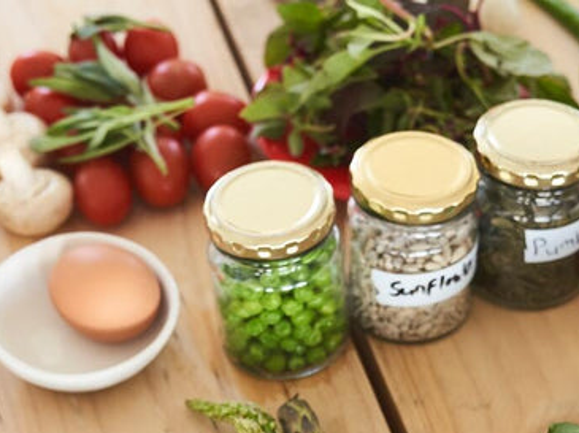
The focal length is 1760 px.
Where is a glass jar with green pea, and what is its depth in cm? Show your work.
Pixel: (276, 268)
Edges: (262, 162), (291, 378)
Size in the image = sqrt((291 - 262)^2 + (378 - 162)^2) = 218 px
Real size: about 9.7 cm
Distance = focal length * real size / size in the image = 1760 * 9.7 / 218 = 78.3 cm
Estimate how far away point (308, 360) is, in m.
0.844
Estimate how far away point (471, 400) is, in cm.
83.9
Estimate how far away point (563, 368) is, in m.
0.851
